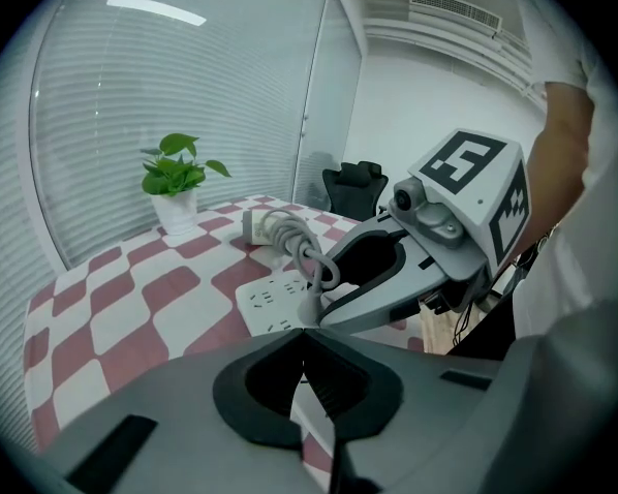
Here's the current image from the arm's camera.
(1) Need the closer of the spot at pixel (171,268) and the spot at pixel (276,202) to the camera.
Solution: the spot at pixel (171,268)
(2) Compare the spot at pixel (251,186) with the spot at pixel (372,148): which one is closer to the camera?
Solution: the spot at pixel (251,186)
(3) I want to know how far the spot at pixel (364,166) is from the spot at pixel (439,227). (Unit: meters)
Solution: ~2.049 m
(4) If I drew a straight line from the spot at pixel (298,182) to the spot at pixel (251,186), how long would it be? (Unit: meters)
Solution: ~0.430 m
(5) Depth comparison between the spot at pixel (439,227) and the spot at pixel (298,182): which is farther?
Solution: the spot at pixel (298,182)
